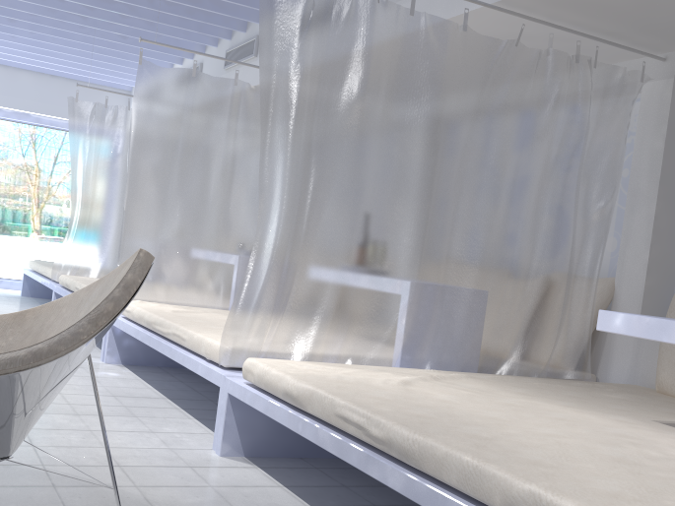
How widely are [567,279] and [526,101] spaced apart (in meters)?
0.83

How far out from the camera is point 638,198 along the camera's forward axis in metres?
4.29

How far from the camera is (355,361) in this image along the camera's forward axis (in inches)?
142

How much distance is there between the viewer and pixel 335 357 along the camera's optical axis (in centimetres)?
358

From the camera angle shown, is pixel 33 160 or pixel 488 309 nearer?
pixel 488 309

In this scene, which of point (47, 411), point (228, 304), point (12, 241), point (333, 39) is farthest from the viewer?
point (12, 241)

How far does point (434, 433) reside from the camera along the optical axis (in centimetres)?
215

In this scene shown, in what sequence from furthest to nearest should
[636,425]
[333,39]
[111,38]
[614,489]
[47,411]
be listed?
1. [111,38]
2. [47,411]
3. [333,39]
4. [636,425]
5. [614,489]

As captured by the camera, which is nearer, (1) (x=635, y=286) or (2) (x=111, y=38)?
(1) (x=635, y=286)

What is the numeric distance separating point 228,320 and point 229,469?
584mm

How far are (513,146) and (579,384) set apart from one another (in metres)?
1.08

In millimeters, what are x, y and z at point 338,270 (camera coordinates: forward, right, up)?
(3519, 4, -70)

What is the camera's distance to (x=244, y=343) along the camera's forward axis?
338cm

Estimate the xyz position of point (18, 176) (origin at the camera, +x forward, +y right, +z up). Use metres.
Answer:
(11.48, -4.15, 0.99)

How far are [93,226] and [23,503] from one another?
17.1ft

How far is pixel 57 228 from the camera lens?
11.7m

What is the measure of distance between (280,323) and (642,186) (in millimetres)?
1995

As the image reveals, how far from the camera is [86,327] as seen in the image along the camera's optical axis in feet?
6.74

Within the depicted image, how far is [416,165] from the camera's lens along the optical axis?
366 centimetres

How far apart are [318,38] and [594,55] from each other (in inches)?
67.5

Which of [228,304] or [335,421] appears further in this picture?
[228,304]

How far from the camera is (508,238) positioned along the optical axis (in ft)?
12.7

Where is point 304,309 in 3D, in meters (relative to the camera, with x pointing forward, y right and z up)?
(3.49, -0.13, -0.23)
